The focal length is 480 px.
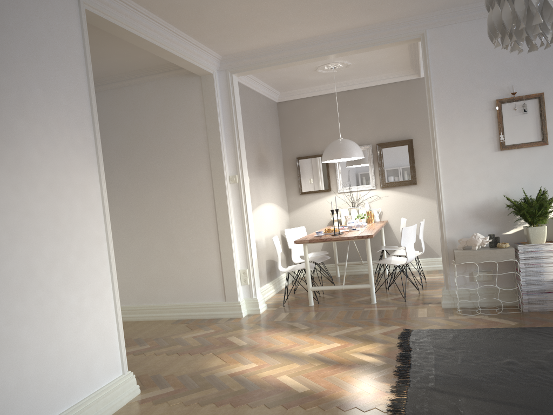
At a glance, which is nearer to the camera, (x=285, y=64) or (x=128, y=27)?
(x=128, y=27)

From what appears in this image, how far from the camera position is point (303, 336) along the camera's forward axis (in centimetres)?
418

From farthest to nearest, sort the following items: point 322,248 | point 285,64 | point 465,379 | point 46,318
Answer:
point 322,248 → point 285,64 → point 465,379 → point 46,318

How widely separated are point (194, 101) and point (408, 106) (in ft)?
10.3

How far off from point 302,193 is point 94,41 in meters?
3.75

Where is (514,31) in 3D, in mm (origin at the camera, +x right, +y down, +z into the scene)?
(955, -738, 1922)

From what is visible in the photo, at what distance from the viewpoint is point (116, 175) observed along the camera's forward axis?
18.1 ft

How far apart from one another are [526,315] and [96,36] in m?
4.41

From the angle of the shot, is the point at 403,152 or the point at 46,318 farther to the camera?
the point at 403,152

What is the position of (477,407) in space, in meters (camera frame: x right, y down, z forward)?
(1.07, 1.02, 2.55)

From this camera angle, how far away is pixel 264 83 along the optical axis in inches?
253

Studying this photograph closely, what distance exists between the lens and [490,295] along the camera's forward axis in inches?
177

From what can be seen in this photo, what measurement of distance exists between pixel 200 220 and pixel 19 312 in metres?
2.86

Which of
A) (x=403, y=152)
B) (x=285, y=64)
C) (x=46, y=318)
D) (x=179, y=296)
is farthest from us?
(x=403, y=152)

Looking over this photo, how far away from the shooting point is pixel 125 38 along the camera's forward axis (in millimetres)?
3788

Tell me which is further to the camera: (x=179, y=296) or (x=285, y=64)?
(x=179, y=296)

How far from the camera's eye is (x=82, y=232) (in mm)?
2954

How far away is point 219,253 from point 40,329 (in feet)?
8.89

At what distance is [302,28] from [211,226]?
2213 millimetres

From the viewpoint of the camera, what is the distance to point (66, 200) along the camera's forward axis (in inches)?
112

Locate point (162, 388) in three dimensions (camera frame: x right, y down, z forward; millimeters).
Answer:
(-787, 1203, 3317)

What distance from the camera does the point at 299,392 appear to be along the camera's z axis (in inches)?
119

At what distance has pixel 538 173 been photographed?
4.34 metres
